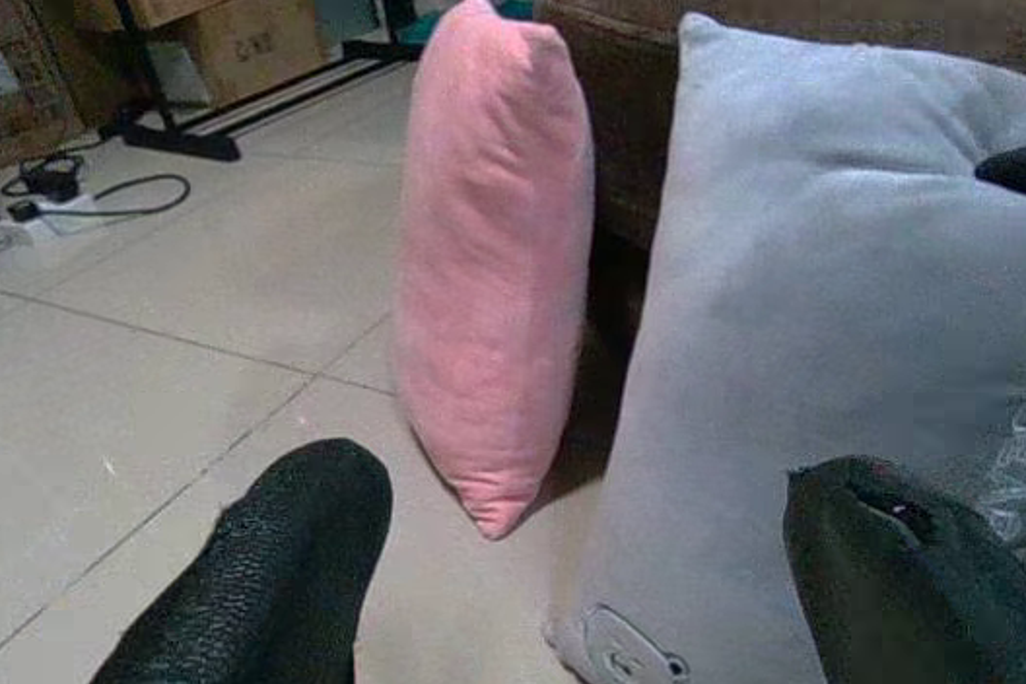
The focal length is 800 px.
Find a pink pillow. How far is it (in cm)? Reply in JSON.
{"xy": [498, 208], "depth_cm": 53.4}
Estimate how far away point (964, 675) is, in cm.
6.9
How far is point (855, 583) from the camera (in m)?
0.08
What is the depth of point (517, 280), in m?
0.56
